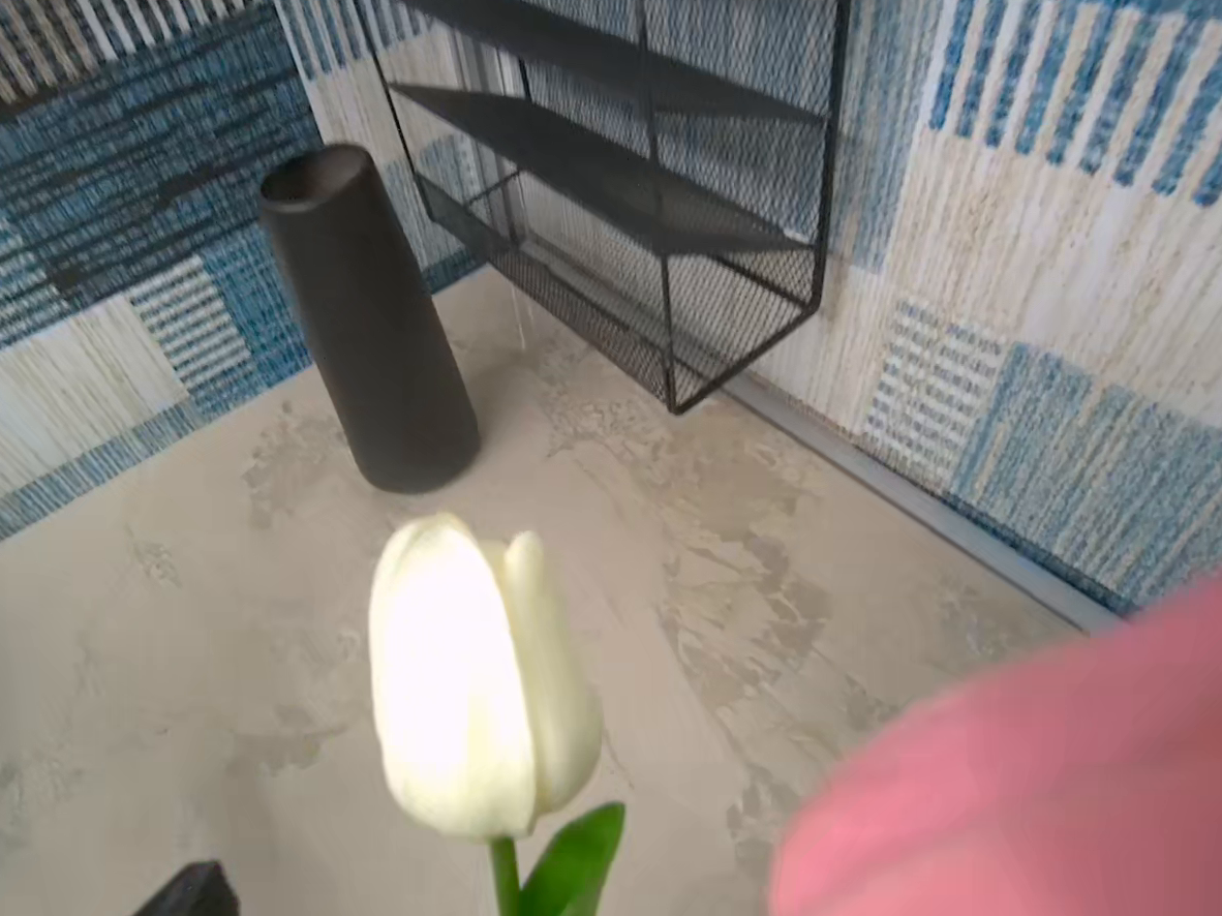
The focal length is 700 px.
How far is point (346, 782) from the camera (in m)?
0.399
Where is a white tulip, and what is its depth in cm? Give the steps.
Position in the image: (490, 722)
Edges: (373, 696), (576, 656)
Size in the image = √((576 − 373)² + (696 − 656)²) = 207 px
Real size ≈ 3.0 cm
Depth = focal length × real size ÷ size in the image = 700 × 3.0 ÷ 207 = 10.1 cm
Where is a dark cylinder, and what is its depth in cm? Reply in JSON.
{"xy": [345, 261], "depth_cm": 40.1}
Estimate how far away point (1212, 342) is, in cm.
30.6
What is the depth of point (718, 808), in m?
0.356
